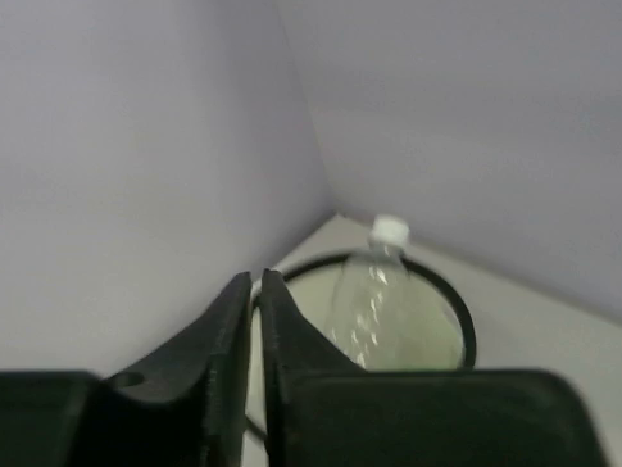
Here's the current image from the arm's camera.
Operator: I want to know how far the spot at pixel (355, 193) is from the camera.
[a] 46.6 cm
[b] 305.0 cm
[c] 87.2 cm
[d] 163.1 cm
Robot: [c]
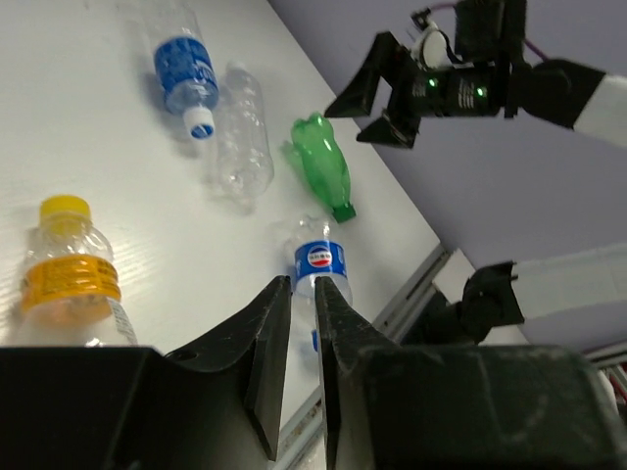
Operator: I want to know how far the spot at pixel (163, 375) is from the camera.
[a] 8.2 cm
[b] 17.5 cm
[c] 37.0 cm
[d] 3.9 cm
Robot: [d]
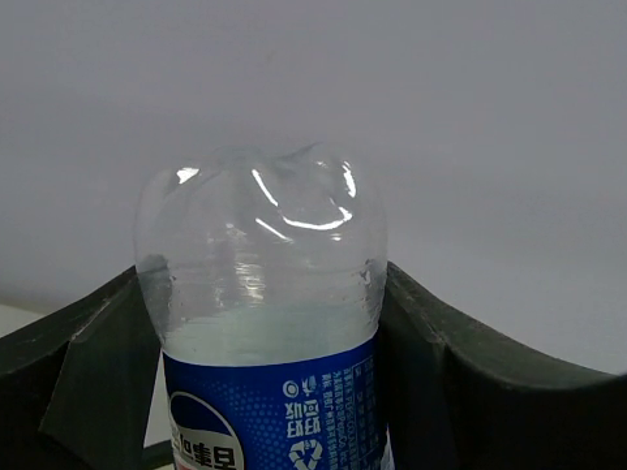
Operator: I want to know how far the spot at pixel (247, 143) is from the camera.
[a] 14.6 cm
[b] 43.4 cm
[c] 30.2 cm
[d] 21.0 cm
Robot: [b]
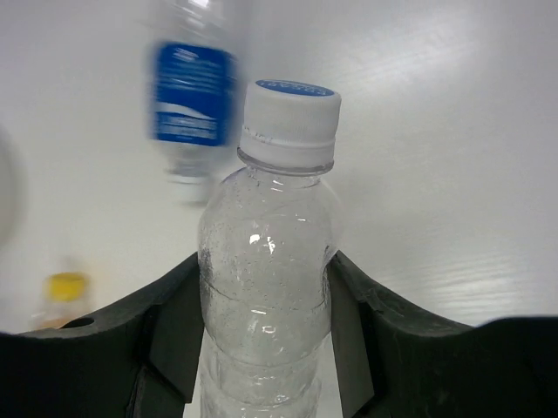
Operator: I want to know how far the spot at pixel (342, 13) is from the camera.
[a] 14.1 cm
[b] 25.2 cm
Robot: [b]
